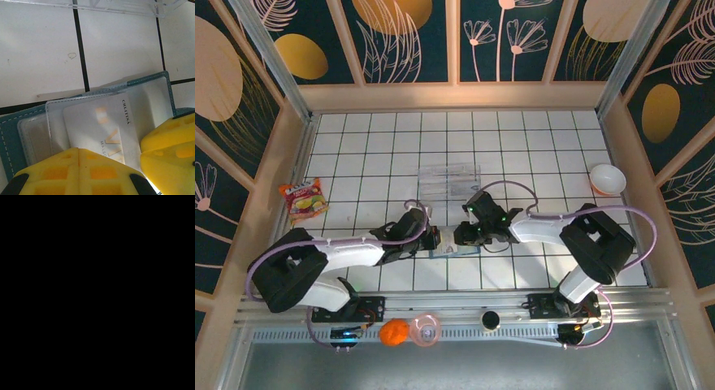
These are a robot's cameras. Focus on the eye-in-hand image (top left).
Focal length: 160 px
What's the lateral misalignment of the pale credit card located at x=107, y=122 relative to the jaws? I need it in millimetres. right by 21 millimetres
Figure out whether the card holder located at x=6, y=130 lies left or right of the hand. left
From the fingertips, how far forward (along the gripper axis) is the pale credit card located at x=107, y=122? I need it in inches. 0.9 inches
